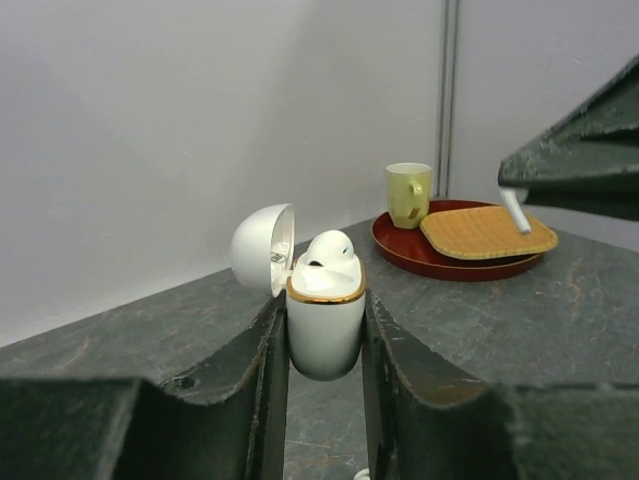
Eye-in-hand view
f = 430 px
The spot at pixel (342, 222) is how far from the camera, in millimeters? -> ~893 mm
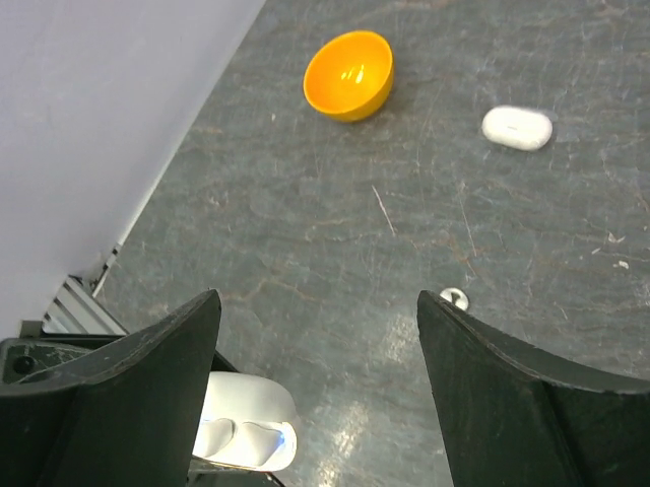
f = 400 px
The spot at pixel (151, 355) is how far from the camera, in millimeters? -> ~89 mm
